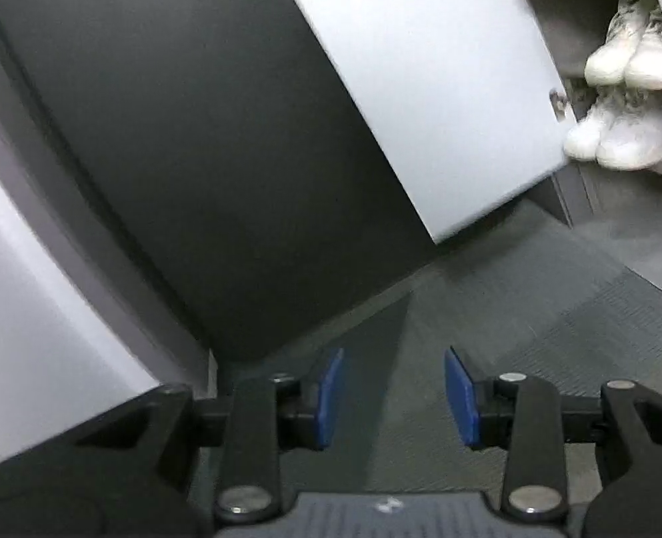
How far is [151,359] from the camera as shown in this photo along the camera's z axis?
99.7cm

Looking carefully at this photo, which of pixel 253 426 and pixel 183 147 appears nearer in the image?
pixel 253 426

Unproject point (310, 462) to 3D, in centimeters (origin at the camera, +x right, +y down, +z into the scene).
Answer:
(-5.3, 42.0, 102.5)

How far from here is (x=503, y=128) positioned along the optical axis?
835 millimetres

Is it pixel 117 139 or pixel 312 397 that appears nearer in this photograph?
pixel 312 397

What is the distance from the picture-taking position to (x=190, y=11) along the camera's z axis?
89.3 cm

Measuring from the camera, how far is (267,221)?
1083mm

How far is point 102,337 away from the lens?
0.97 m

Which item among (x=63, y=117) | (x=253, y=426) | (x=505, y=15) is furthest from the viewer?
(x=63, y=117)

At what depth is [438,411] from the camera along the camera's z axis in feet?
3.06

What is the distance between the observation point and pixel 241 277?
1136 mm

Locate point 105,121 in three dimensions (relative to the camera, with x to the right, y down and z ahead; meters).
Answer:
(-0.504, -0.317, 0.978)

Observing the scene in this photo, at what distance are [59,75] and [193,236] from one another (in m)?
0.49

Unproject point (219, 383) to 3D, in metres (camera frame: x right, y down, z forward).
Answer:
(-0.279, 0.280, 1.184)

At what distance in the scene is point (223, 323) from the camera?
1.18 meters

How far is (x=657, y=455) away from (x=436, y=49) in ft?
2.75

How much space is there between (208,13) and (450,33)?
0.49m

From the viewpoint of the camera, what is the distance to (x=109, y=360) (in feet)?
3.24

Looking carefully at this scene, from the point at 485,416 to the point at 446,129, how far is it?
0.81 metres

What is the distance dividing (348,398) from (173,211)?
582mm

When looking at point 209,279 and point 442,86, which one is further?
point 209,279

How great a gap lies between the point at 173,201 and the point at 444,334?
2.251 ft

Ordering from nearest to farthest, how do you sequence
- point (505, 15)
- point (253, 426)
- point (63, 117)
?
point (253, 426)
point (505, 15)
point (63, 117)
